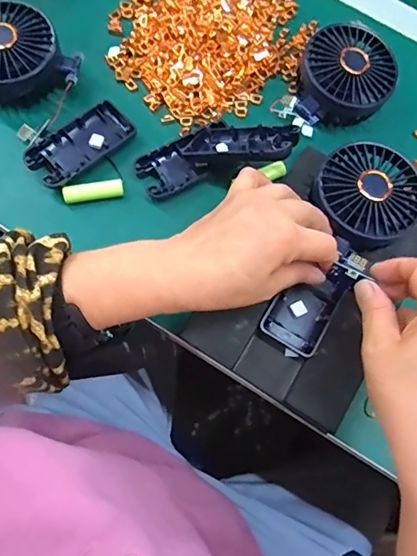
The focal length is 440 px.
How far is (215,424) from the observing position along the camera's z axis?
103.3 cm

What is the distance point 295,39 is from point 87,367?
37.4 cm

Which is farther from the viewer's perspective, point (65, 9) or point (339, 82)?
point (65, 9)

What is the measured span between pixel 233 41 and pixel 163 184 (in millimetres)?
162

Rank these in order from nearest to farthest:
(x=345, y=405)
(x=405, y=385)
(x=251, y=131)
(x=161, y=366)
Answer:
1. (x=405, y=385)
2. (x=345, y=405)
3. (x=251, y=131)
4. (x=161, y=366)

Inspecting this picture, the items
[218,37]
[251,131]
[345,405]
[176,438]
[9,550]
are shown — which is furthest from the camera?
[176,438]

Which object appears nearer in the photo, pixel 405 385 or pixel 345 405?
pixel 405 385

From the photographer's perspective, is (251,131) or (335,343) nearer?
(335,343)

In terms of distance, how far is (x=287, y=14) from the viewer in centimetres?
45.3

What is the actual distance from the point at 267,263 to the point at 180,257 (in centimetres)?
5.5

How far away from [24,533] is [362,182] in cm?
31.5

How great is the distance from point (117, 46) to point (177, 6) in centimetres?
6.8

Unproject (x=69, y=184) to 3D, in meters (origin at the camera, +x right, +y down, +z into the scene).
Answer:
(-0.118, -0.079, 0.370)

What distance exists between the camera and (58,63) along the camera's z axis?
1.278ft

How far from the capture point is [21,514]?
196mm

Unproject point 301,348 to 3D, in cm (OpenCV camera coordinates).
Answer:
(7.1, 5.4, 33.3)

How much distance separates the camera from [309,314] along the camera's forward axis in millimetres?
345

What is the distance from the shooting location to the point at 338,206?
1.114 ft

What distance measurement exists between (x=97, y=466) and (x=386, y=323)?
19.9cm

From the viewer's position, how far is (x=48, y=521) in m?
0.20

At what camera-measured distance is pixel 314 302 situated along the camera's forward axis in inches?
13.70

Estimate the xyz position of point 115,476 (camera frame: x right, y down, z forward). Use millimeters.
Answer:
(-59, 127, 279)

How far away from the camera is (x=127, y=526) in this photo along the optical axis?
0.24 meters
